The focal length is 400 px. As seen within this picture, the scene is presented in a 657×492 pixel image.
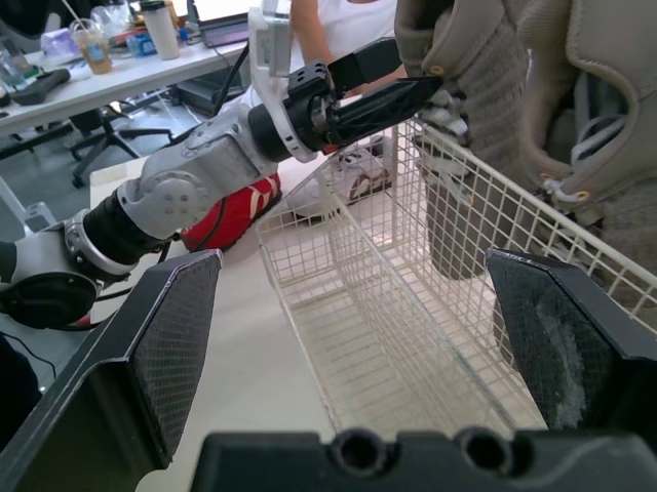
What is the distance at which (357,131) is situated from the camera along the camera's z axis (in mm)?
265

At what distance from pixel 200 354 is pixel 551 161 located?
157 millimetres

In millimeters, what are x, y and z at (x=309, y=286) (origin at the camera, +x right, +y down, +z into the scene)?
(-18, 43, 439)

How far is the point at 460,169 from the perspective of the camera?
271mm

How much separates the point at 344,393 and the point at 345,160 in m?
0.287

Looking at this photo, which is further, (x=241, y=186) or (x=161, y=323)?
(x=241, y=186)

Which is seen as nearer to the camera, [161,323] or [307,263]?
[161,323]

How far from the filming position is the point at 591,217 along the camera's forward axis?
0.170 meters

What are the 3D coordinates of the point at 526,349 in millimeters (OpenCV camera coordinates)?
(42, 21, 82)

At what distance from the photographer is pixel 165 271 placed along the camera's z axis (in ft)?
0.259

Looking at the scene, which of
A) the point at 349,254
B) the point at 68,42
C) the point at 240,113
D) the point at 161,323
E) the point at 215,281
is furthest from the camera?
the point at 68,42

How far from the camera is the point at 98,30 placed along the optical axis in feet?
3.412

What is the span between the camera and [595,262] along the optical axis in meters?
0.173

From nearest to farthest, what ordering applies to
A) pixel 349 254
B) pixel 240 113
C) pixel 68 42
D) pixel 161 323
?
pixel 161 323 → pixel 240 113 → pixel 349 254 → pixel 68 42

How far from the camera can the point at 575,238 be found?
0.586ft

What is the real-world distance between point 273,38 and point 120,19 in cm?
122.1

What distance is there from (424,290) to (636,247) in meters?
0.257

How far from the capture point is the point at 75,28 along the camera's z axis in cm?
104.1

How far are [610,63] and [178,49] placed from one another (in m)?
1.216

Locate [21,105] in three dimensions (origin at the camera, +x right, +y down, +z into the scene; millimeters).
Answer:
(-726, -340, 952)

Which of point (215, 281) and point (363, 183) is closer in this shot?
point (215, 281)

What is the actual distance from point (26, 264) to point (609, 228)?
14.67 inches

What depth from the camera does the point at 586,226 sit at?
0.176m
